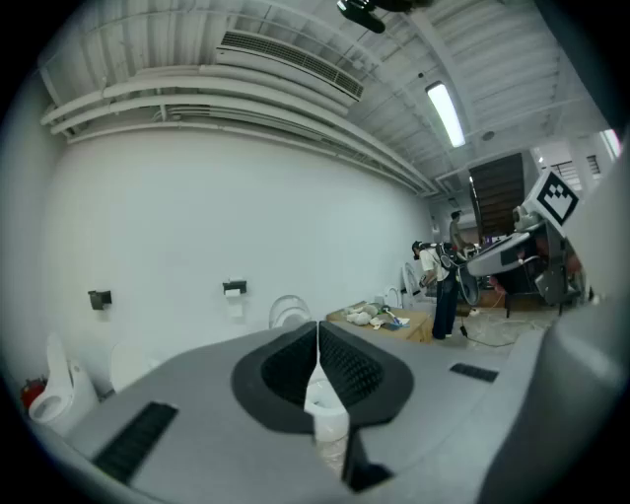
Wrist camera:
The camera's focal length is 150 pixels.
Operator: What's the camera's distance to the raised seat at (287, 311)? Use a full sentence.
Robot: The raised seat at (287, 311) lies at roughly 103.6 cm from the camera.
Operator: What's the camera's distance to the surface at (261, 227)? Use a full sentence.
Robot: The surface at (261, 227) lies at roughly 118.6 cm from the camera.
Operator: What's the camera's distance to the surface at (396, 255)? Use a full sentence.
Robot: The surface at (396, 255) lies at roughly 225.3 cm from the camera.
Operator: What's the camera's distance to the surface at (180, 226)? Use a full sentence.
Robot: The surface at (180, 226) lies at roughly 85.7 cm from the camera.
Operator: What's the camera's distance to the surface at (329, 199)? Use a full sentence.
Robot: The surface at (329, 199) lies at roughly 161.4 cm from the camera.
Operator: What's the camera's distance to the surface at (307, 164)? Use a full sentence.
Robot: The surface at (307, 164) lies at roughly 151.3 cm from the camera.
